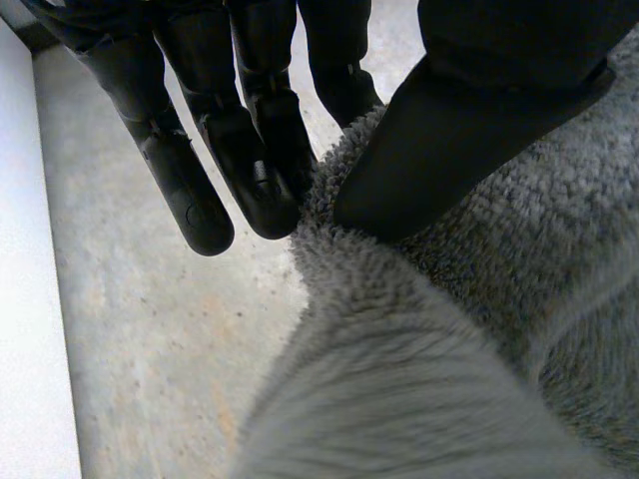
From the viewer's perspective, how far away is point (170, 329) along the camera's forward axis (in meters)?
0.67

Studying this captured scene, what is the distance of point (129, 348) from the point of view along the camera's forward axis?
2.184 feet

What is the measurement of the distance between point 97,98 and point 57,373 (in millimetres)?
647

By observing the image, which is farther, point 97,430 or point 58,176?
point 58,176

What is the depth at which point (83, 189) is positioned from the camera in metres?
0.84

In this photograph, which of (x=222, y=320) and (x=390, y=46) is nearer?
(x=222, y=320)

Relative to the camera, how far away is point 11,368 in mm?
571

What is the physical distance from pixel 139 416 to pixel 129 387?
5.2 cm

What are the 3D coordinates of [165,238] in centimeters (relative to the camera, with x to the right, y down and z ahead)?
(-29.6, -0.9, 74.5)

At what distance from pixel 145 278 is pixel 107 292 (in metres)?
0.08

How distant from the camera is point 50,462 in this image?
0.57m

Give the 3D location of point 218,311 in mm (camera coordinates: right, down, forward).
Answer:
(-173, 117, 665)

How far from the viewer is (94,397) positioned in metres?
0.64

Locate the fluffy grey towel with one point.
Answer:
[419,379]

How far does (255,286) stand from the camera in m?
0.67

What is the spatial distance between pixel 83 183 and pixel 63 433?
50.5 cm

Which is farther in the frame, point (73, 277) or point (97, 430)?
point (73, 277)

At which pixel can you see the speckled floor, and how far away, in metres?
(160, 339), 0.661 metres

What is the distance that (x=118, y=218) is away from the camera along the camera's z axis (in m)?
0.79
